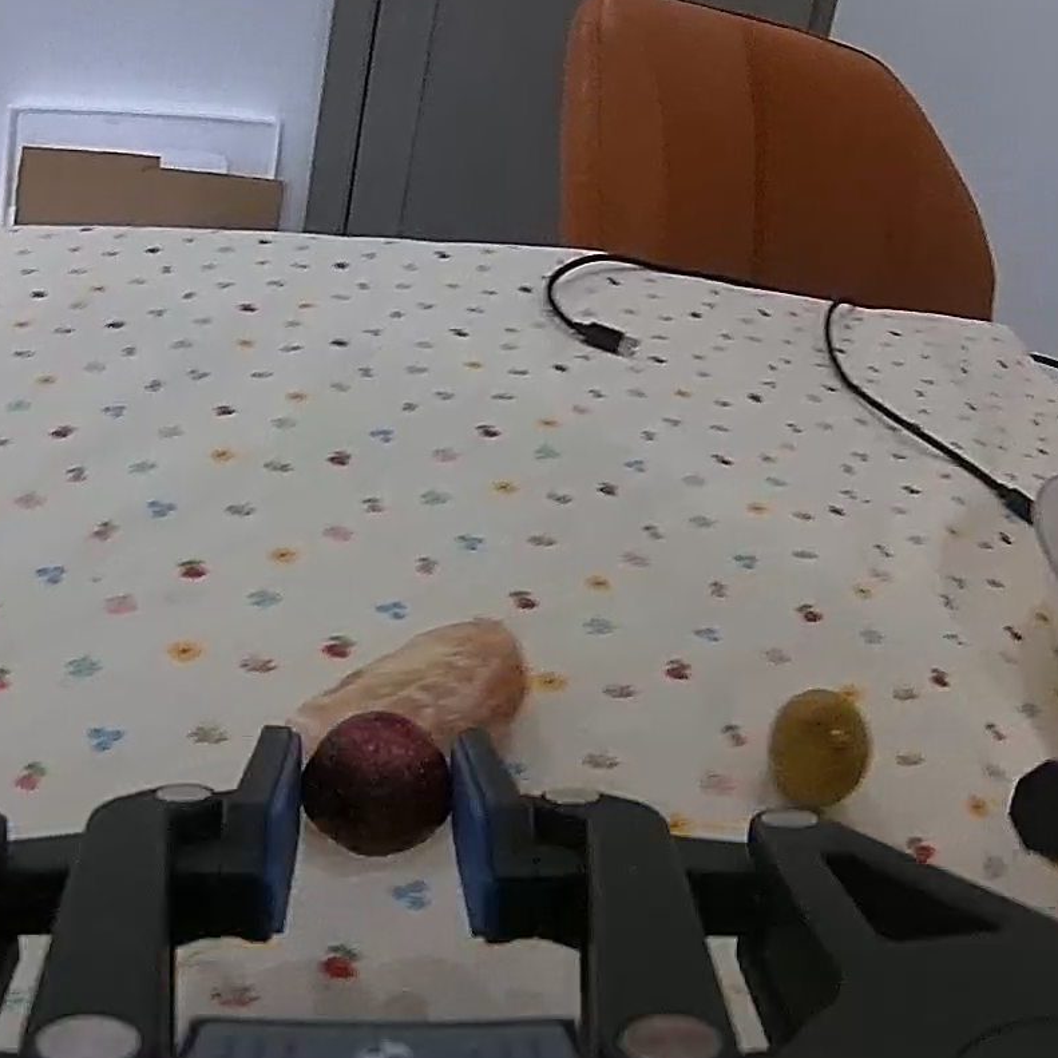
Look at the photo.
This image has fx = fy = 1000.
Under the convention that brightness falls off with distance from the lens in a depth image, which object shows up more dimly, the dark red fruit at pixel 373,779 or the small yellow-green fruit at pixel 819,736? The small yellow-green fruit.
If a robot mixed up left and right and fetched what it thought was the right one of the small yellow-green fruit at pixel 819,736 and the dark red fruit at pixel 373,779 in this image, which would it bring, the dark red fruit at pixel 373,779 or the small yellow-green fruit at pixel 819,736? The dark red fruit.
